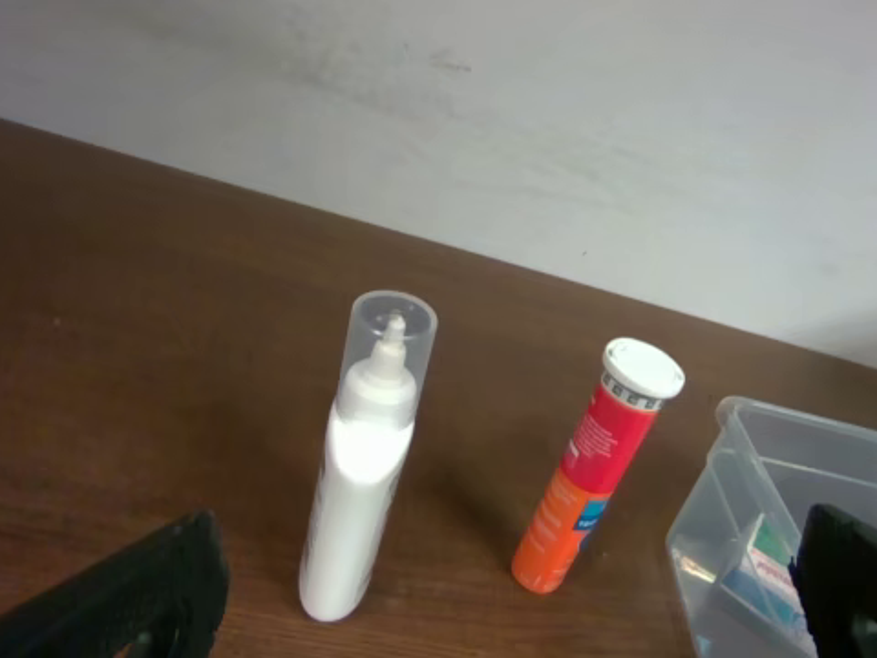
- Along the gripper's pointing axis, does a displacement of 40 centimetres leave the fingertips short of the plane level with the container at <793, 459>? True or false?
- false
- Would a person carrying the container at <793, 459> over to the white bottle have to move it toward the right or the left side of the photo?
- left
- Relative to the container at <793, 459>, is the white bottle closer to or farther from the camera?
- closer
